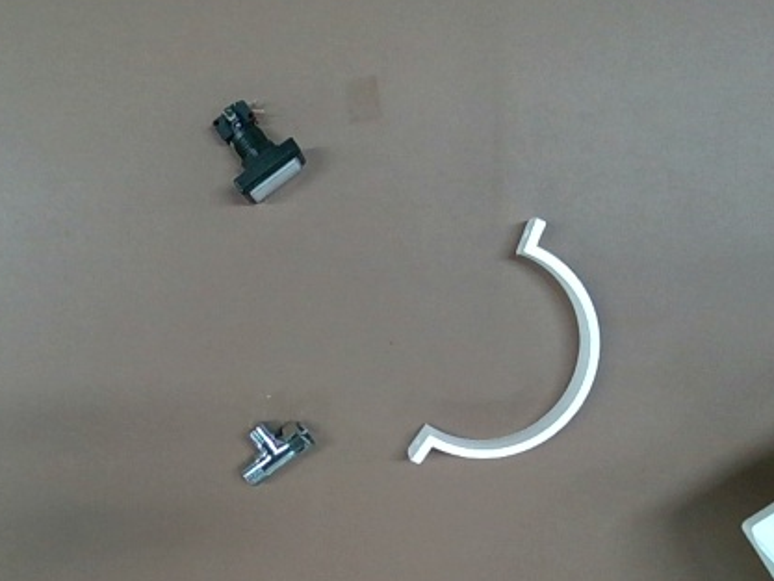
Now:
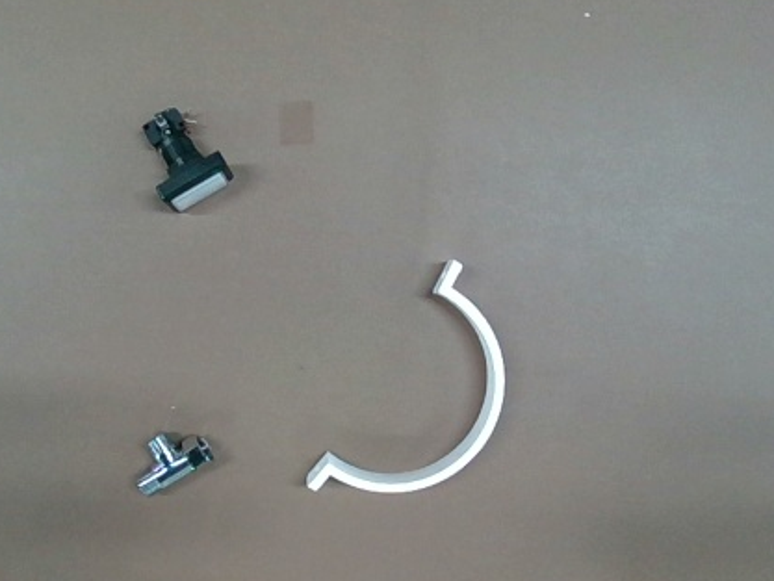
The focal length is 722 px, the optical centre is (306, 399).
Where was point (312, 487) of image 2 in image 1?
[415, 460]
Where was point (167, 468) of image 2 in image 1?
[271, 456]
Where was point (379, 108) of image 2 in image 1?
[445, 74]
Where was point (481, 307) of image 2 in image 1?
[568, 261]
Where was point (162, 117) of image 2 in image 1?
[231, 111]
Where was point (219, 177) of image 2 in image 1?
[294, 163]
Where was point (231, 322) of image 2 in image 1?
[317, 305]
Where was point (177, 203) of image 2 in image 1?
[255, 194]
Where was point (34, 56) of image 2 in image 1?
[100, 68]
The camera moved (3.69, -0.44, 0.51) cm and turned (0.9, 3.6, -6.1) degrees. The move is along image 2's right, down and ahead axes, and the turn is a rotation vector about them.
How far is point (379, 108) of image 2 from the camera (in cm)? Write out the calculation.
Same point in image 1: (445, 74)
Lens distortion: small
Corrected for the turn = (445, 74) rotated by (-0.9, -3.6, 6.1) degrees = (430, 105)
Shift in x = 430 - 379 = 51 px
Pixels from centre = 430 - 306 = 124 px
Depth = (focal length * move right - pixels from centre * move ahead) / shift = (722 * 3.69 - 124 * 0.51) / 51 = (2664.18 - 63.24) / 51 = 2600.94 / 51 = 51.0 cm
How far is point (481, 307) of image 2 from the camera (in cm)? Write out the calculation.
Same point in image 1: (568, 261)
Lens distortion: small
Corrected for the turn = (568, 261) rotated by (-0.9, -3.6, 6.1) degrees = (529, 301)
Shift in x = 529 - 481 = 48 px
Pixels from centre = 529 - 306 = 223 px
Depth = (focal length * move right - pixels from centre * move ahead) / shift = (722 * 3.69 - 223 * 0.51) / 48 = (2664.18 - 113.73) / 48 = 2550.45 / 48 = 53.1 cm
